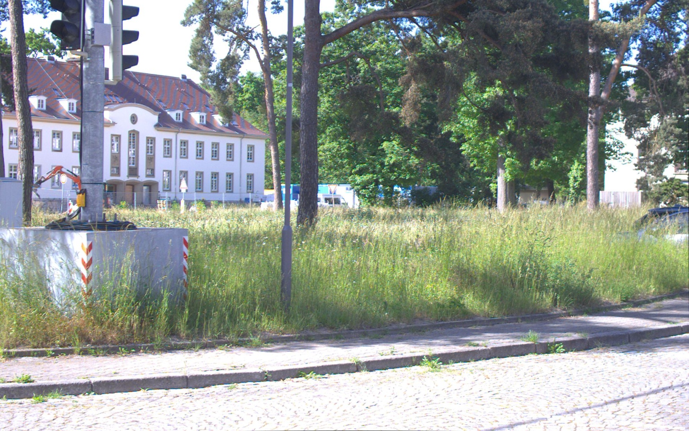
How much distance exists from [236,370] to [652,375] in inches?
147

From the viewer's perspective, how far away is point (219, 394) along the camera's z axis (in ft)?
32.3

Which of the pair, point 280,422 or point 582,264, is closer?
point 280,422

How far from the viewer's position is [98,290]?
1164 cm

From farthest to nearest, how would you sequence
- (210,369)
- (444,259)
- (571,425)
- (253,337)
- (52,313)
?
(444,259)
(253,337)
(52,313)
(210,369)
(571,425)

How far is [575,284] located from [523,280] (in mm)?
896

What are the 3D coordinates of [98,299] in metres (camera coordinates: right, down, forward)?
(-2.31, 0.82, 11.61)

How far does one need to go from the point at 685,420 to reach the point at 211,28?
7041 centimetres

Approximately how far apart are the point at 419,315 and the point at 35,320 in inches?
175

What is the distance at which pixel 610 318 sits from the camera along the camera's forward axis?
1549 centimetres

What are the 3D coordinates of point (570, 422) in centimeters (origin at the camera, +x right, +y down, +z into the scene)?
(158, 145, 853)

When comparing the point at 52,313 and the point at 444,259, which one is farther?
the point at 444,259

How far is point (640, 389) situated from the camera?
9.96 meters

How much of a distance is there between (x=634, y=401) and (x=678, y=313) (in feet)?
24.2

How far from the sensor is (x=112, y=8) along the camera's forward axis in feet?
41.4

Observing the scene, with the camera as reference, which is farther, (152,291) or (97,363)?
(152,291)

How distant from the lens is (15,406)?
9.20 meters

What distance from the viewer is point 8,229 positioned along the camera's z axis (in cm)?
1254

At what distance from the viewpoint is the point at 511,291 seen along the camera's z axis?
15.2 meters

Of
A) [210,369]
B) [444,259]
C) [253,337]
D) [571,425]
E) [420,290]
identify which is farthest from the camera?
[444,259]

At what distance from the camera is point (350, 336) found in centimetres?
1282

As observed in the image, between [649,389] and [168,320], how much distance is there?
464 cm

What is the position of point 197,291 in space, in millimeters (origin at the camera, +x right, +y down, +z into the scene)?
(-1482, 820, 12597)
